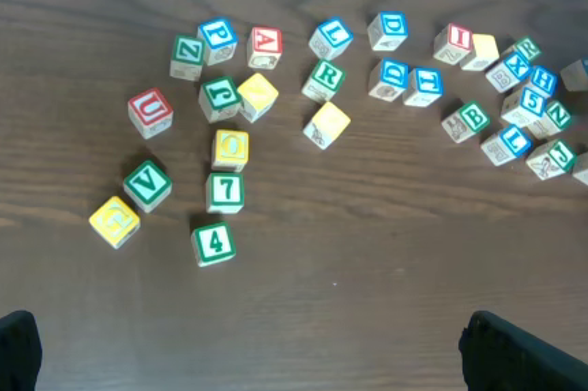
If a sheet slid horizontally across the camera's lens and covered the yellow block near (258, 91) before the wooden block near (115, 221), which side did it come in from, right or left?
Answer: right
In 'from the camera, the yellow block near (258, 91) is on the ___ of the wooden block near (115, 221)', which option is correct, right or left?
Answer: right
